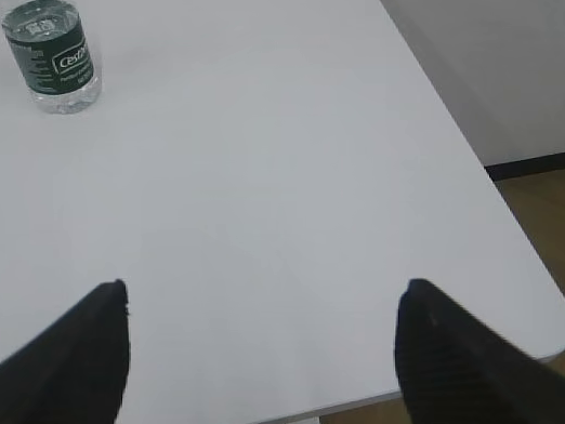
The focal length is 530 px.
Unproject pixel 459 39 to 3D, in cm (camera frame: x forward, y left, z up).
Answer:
(90.4, -29.9, 29.3)

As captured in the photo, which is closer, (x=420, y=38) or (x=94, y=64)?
(x=94, y=64)

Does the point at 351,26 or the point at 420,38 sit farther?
the point at 420,38

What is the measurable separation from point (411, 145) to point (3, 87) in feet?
1.207

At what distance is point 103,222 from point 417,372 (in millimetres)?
324

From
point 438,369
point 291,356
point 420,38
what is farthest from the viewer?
point 420,38

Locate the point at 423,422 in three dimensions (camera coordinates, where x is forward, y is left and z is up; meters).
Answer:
(0.105, -0.027, -0.040)

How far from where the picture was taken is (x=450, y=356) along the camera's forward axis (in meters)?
0.093

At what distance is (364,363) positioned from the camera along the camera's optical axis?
0.330 meters

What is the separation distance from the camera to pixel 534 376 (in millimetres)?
82

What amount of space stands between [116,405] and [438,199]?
0.343 m

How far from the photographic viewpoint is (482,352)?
0.288 feet

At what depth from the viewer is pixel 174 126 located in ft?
1.492

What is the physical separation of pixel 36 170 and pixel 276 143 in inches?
7.70

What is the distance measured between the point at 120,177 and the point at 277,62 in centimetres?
19.4

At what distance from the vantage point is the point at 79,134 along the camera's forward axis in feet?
1.465

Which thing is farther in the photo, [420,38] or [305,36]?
[420,38]

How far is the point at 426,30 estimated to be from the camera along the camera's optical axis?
2.856 feet

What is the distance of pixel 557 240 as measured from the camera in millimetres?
1310

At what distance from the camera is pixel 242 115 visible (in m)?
0.464

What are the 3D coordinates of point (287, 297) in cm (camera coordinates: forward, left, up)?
(35.4, -0.3, -5.7)

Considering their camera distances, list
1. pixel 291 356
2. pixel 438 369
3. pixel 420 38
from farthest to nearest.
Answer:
pixel 420 38, pixel 291 356, pixel 438 369

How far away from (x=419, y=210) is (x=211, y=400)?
0.203 m
